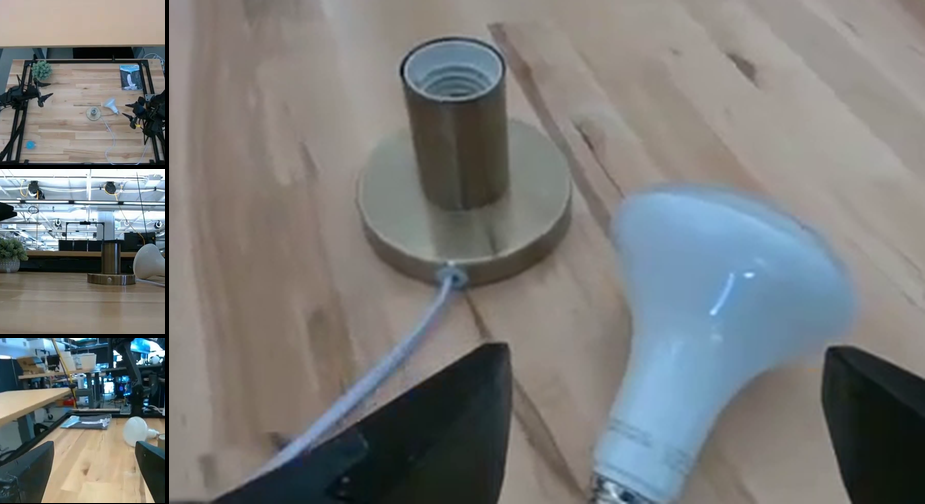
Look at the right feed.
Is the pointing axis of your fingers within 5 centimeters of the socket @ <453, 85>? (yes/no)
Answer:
No
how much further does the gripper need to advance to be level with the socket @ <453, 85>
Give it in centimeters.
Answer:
Something like 16.3 centimeters.
